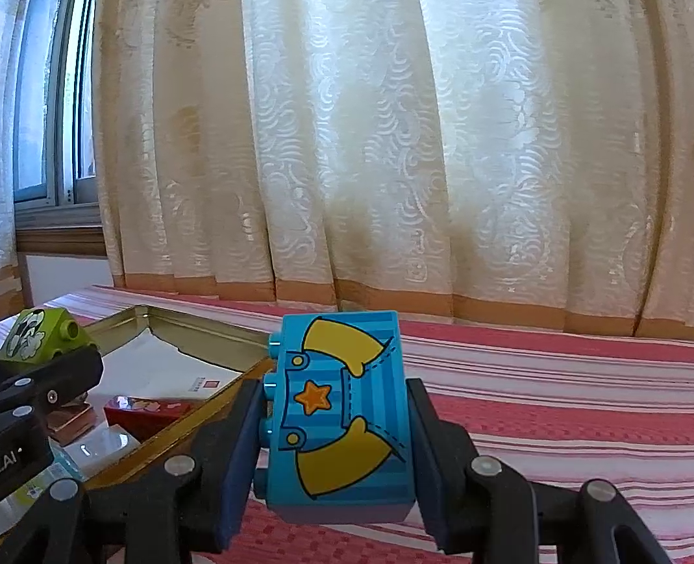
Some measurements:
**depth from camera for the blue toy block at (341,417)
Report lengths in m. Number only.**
0.105

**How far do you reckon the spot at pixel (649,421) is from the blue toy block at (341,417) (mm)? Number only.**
326

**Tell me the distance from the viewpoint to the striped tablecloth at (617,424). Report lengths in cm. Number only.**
26.9

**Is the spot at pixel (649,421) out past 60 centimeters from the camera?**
No.

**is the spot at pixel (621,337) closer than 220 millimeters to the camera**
No.

